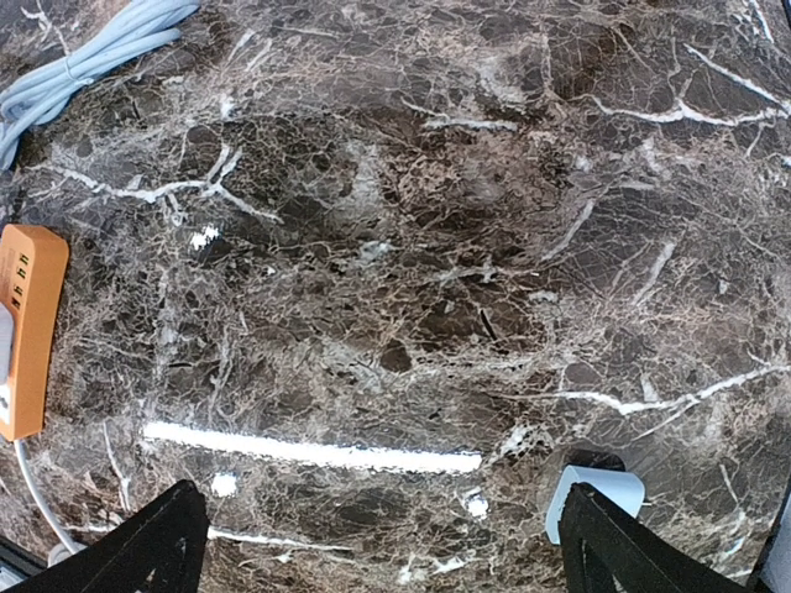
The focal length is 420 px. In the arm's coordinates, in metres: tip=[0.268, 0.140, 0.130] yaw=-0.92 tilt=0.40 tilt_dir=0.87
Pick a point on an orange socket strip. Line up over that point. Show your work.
Orange socket strip: pixel (33, 256)
Spot straight below the gripper: (407, 385)
Error right in the image ≈ -0.228 m
Error up in the image ≈ 0.073 m
Image right, in the arm's axes = (cos(yaw), sin(yaw)) = (cos(-0.92), sin(-0.92)) = (0.606, -0.796)
Image up, in the arm's axes = (-sin(yaw), cos(yaw)) = (0.796, 0.606)
Move = error right · image right + error up · image up = -0.228 · (0.606, -0.796) + 0.073 · (0.796, 0.606) = (-0.080, 0.226) m
Goal = tip + move = (0.268, 0.140) + (-0.080, 0.226) = (0.188, 0.366) m
Distance to move = √((-0.080)² + 0.226²) = 0.240 m
Already lined up (within 0.02 m)? 0.240 ≥ 0.02, so no
